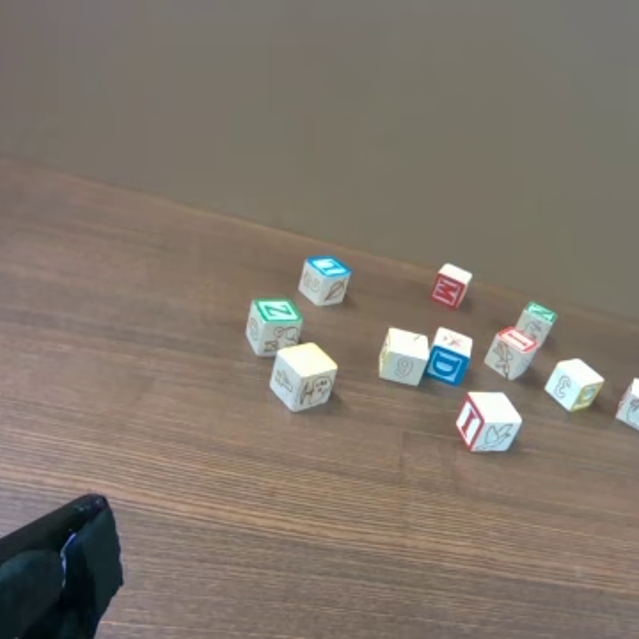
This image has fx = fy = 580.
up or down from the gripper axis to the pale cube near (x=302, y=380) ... down
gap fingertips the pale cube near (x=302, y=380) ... 276 millimetres
